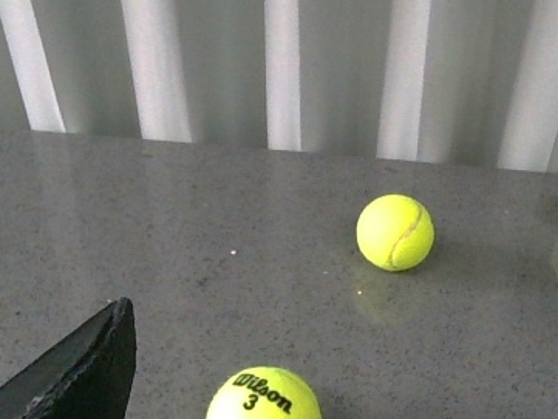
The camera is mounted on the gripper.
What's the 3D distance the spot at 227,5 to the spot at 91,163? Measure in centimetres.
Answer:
23.5 centimeters.
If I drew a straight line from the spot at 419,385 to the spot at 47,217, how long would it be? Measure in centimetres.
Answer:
39.4 centimeters.
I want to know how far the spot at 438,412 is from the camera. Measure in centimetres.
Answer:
41.5 centimeters.
